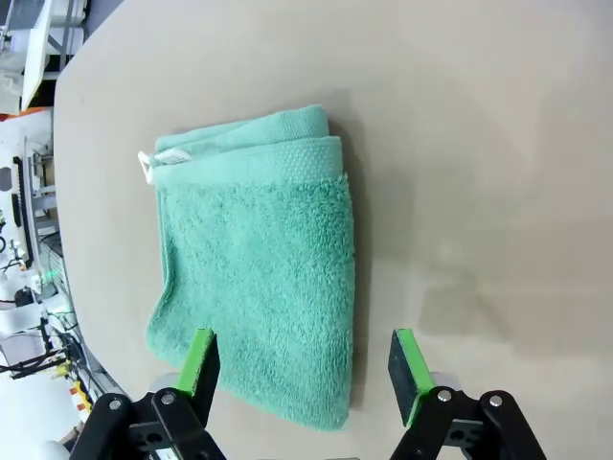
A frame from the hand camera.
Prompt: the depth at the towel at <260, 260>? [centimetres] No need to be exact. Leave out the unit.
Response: 19

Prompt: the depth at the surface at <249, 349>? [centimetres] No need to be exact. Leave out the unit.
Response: 21

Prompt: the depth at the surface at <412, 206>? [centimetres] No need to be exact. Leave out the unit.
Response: 15

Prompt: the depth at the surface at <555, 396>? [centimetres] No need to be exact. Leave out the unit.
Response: 12

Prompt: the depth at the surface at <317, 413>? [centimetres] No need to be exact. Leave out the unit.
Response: 19

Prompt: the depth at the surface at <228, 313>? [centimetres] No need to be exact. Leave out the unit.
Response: 21

